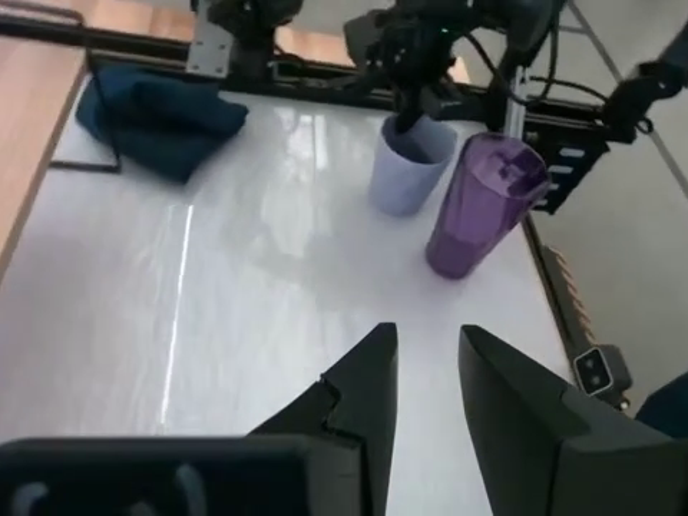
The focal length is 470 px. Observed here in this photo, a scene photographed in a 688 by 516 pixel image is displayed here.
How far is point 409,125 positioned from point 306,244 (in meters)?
0.179

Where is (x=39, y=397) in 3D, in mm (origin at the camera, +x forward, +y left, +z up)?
(402, 249, -115)

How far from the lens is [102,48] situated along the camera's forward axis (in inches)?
25.59

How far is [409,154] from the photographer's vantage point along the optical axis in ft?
1.857

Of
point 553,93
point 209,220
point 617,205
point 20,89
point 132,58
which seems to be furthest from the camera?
point 617,205

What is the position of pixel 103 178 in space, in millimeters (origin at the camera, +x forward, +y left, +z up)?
(536, 262, 87)

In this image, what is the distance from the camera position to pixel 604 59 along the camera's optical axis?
2799 millimetres

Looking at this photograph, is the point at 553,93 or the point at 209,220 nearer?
the point at 209,220

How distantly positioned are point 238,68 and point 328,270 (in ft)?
1.054

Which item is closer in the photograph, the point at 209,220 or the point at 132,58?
the point at 209,220

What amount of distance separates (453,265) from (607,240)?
1.739 m

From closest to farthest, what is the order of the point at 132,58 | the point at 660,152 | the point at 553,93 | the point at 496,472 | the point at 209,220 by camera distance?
the point at 496,472
the point at 209,220
the point at 132,58
the point at 553,93
the point at 660,152

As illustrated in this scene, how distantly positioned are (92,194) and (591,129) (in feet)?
2.410

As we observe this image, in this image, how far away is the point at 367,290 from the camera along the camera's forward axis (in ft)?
1.687

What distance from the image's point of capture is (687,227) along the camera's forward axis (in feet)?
6.804

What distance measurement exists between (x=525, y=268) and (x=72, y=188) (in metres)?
0.529

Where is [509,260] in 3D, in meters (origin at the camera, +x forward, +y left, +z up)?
(0.575, -0.212, -0.003)

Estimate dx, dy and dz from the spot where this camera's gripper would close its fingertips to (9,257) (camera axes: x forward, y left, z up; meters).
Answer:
(0.209, 0.234, 0.020)

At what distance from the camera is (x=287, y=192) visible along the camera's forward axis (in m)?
0.570

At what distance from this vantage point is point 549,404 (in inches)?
2.54

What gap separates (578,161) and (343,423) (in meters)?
0.861

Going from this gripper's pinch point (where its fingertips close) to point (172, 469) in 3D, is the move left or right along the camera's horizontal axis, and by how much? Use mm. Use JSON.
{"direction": "left", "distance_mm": 34}

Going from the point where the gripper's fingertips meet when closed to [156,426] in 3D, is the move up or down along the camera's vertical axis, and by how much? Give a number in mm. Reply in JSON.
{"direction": "down", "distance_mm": 122}

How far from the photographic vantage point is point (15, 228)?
0.322 metres

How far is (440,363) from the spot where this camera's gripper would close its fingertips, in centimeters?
39.1

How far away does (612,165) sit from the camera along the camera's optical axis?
2233 mm
